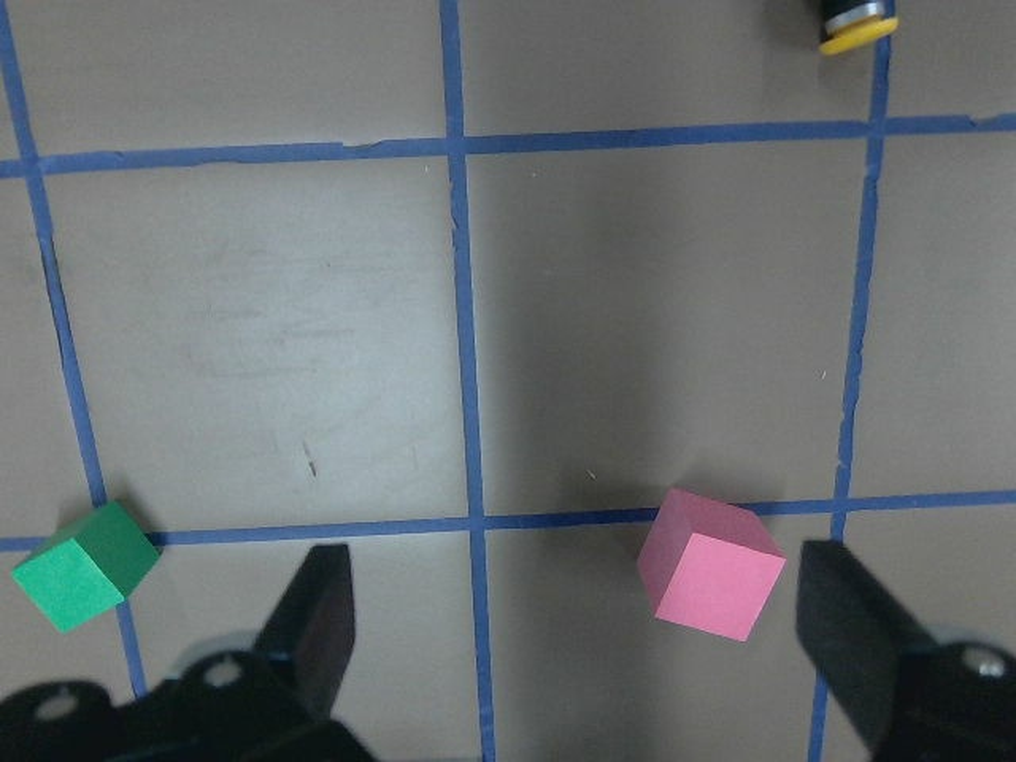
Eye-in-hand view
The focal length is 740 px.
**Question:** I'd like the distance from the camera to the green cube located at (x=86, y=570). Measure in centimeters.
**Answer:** 43.4 centimeters

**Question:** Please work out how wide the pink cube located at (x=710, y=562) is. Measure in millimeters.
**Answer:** 83 millimeters

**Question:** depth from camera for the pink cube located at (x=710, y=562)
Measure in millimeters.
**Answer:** 435 millimeters

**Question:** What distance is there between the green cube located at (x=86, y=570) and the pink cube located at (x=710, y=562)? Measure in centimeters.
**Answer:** 36.6 centimeters

